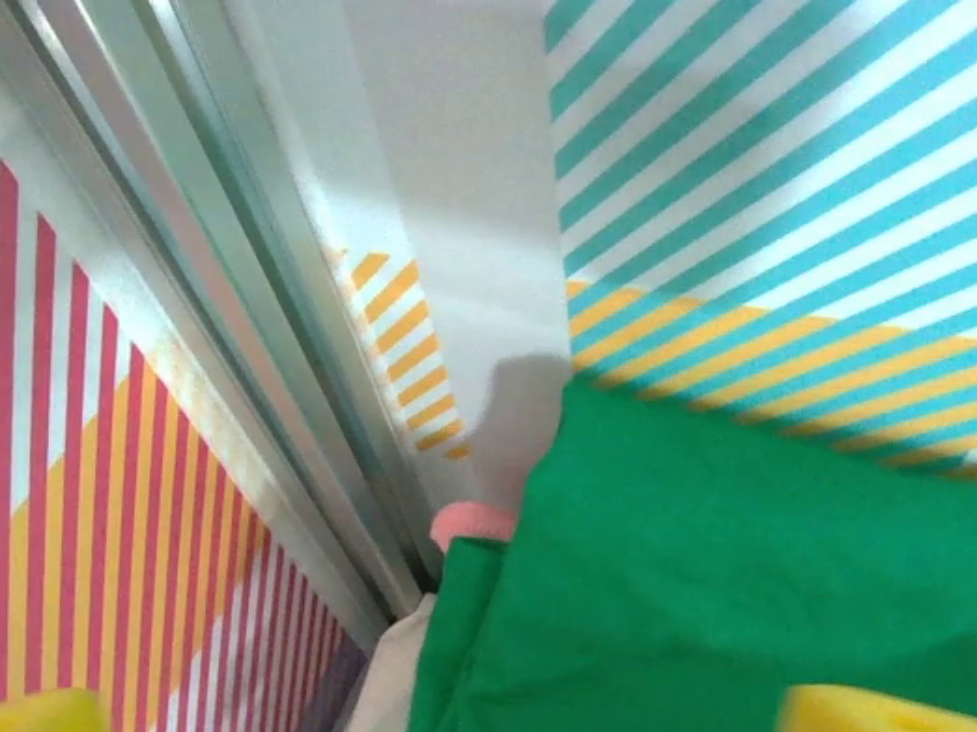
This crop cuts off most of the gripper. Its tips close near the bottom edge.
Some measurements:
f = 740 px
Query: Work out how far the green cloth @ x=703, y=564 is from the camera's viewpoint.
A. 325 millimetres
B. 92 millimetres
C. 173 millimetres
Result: C
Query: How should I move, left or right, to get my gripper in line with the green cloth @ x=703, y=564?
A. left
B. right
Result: B
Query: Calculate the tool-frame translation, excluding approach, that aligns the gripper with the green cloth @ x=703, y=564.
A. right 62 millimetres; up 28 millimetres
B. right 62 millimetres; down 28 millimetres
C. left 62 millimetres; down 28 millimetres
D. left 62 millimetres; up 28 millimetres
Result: B
